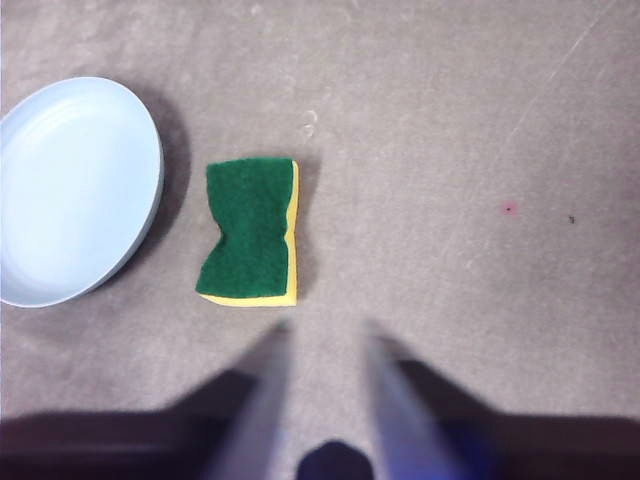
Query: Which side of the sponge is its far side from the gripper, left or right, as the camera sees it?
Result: left
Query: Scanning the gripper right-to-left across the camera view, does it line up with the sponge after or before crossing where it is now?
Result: after
